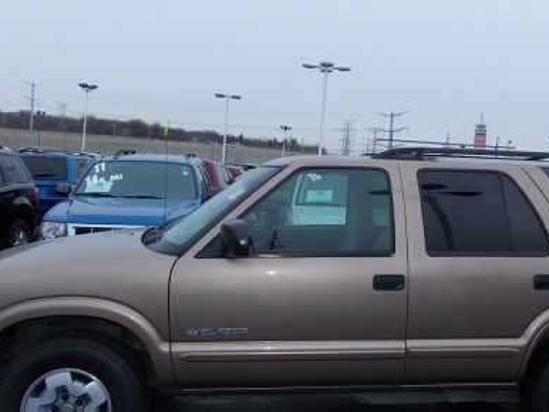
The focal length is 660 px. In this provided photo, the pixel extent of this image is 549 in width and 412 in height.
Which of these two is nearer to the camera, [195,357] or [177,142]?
[195,357]

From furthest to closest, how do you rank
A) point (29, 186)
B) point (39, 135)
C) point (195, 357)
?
point (39, 135) > point (29, 186) > point (195, 357)

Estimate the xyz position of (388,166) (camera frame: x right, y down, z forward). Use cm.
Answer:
(68, -23, 387)

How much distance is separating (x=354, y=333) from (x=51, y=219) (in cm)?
474

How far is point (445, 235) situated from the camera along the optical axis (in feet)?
12.1

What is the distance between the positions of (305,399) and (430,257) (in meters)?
1.73

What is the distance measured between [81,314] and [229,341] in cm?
78

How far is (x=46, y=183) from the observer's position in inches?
548

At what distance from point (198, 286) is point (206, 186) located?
18.8ft

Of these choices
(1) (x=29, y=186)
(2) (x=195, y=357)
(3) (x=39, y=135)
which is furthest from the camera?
(3) (x=39, y=135)

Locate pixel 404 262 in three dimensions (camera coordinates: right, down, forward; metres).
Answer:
(0.72, 0.31, 3.60)

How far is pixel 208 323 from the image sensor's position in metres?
3.53

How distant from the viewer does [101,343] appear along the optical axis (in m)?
3.63

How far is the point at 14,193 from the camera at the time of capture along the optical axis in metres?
9.81

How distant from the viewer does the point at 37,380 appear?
354 cm

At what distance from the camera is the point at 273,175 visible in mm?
3838

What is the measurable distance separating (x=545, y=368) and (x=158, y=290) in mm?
2231

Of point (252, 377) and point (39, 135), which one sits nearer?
point (252, 377)

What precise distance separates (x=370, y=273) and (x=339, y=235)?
0.34 m

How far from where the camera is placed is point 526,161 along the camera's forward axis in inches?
162

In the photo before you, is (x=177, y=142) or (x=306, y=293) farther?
(x=177, y=142)

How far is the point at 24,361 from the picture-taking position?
353 centimetres

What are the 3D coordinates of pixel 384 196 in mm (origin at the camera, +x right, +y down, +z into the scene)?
(644, -53, 3785)
